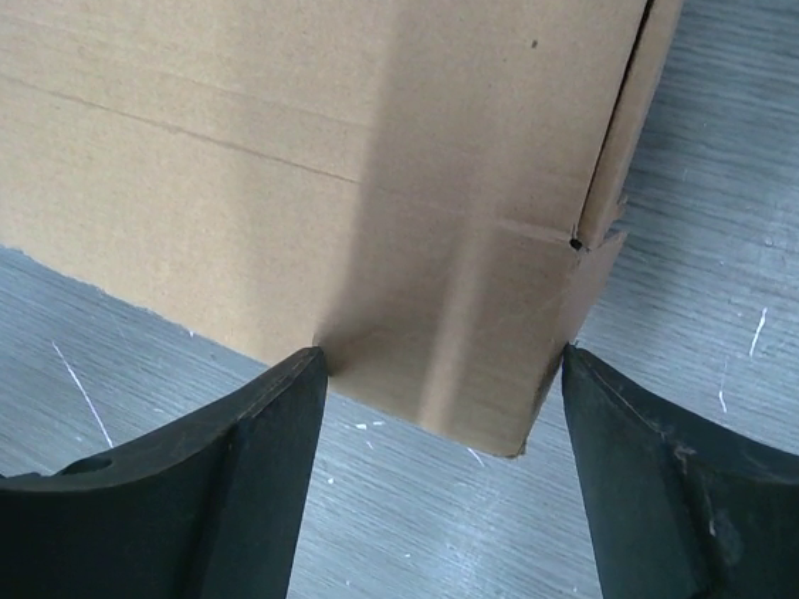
Operator: What is the remaining forward travel for the fingers to reach the cardboard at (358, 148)? Reply in plain English.
Robot: Estimated 25 millimeters.
Operator: am i left of the cardboard
Robot: Nope
